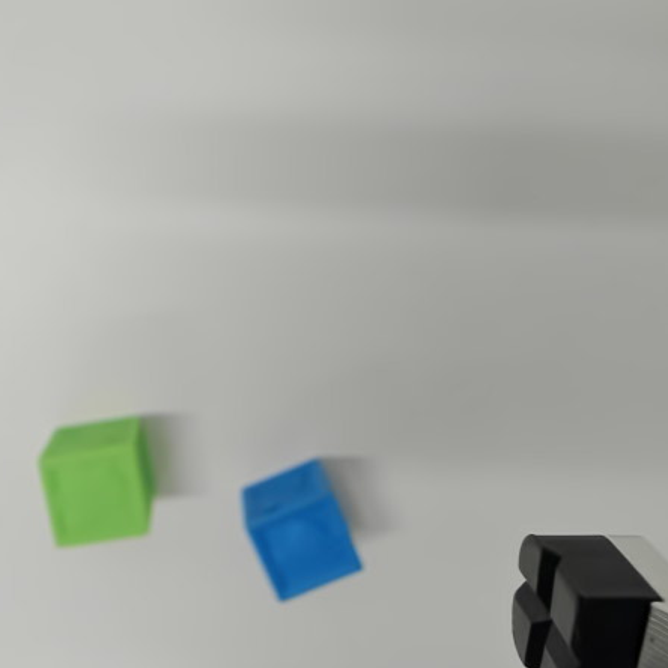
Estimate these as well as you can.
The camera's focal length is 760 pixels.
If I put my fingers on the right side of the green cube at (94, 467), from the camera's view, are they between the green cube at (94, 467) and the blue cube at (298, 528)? yes
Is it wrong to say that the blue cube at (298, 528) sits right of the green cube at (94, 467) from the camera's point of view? no
